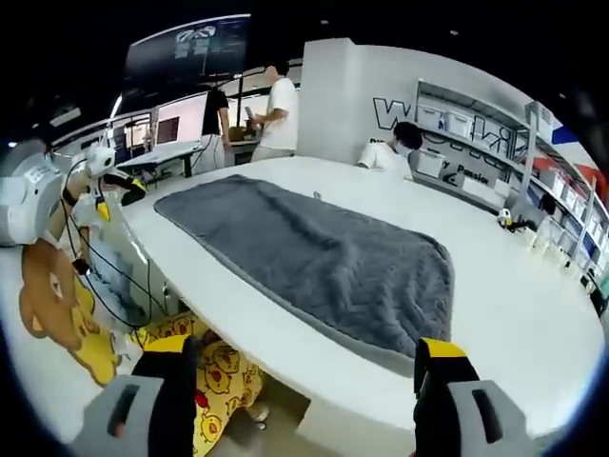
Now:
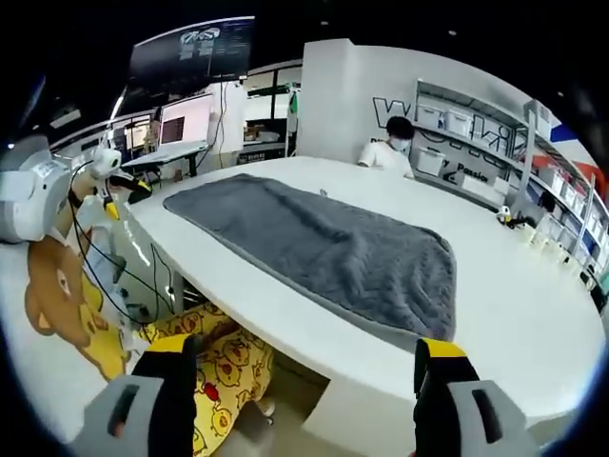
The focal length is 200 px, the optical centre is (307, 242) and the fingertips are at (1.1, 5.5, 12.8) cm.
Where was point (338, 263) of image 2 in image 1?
[326, 273]
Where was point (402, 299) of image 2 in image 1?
[392, 315]
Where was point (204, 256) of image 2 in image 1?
[188, 264]
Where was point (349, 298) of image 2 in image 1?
[335, 314]
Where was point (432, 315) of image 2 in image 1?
[426, 331]
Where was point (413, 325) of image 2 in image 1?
[402, 345]
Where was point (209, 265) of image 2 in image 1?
[193, 274]
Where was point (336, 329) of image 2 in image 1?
[320, 349]
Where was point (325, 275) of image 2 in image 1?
[311, 287]
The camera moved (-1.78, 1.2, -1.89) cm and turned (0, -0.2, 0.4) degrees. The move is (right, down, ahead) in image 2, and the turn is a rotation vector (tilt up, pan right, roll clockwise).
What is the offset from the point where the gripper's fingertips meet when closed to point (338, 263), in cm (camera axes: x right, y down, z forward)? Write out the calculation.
Match in image 1: (326, 273)
Lens distortion: small
Without the rotation = (326, 273) rotated by (0, 0.2, -0.4) degrees = (327, 273)
Disparity in x = 327 - 338 = -11 px
Pixels from centre = 327 - 307 = 20 px
Depth = (focal length * move right - pixels from centre * move ahead) / disparity = (200 * (-1.78) - 20 * (-1.89)) / (-11) = (-356 - (-37.8)) / (-11) = -318.2 / (-11) = 28.9 cm
Right of the camera = (x - centre x) * depth / focal length = (338 - 307) * 28.9 / 200 = 4.5 cm
Down from the camera = (y - centre y) * depth / focal length = (263 - 242) * 28.9 / 200 = 3.0 cm
Offset = (right, down, depth) - fingertips = (4.5, 3.0, 28.9) - (1.1, 5.5, 12.8) = (3.4, -2.5, 16.1) cm
Would closing now pinch that exact spot? no
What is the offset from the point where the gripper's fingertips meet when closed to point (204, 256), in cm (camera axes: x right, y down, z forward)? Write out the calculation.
Match in image 1: (188, 264)
Lens distortion: too large to triangulate
Estimated depth: about 28.2 cm
Right of the camera: about -16.1 cm
Down from the camera: about 2.2 cm
Offset = (right, down, depth) - fingertips = (-16.1, 2.2, 28.2) - (1.1, 5.5, 12.8) = (-17.2, -3.3, 15.4) cm
Would closing now pinch that exact spot? no
